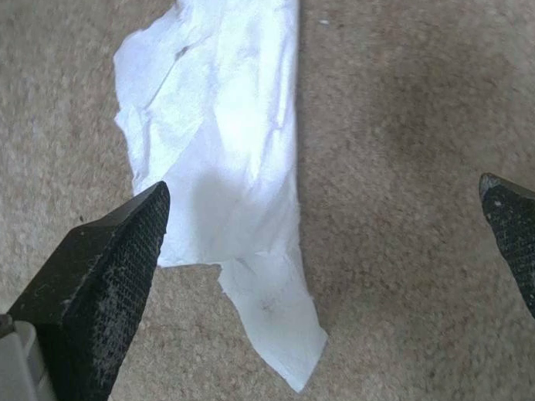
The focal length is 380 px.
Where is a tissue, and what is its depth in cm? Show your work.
Pixel: (226, 129)
Edge pixels: (129, 163), (297, 151)
Size in the image = sqrt((297 - 129)^2 + (163 - 151)^2) = 168 px
Actual size ≈ 7.3 cm
Distance = focal length * actual size / size in the image = 380 * 7.3 / 168 = 16.5 cm
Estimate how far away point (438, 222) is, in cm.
15.9
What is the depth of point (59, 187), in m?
0.167
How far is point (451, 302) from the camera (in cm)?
15.9
